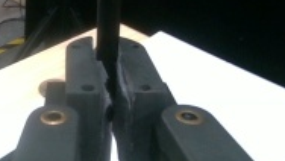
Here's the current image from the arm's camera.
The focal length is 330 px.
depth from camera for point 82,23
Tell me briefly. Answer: 1493 millimeters or so.
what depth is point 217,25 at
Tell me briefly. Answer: Maybe 1051 millimeters.
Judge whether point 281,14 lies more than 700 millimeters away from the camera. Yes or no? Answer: yes
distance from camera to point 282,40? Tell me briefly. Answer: Approximately 963 millimeters.
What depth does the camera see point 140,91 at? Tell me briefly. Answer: Roughly 79 millimeters from the viewpoint.
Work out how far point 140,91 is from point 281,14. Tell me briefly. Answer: ~950 millimeters
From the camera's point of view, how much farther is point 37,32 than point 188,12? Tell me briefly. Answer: 313 millimeters more distance.
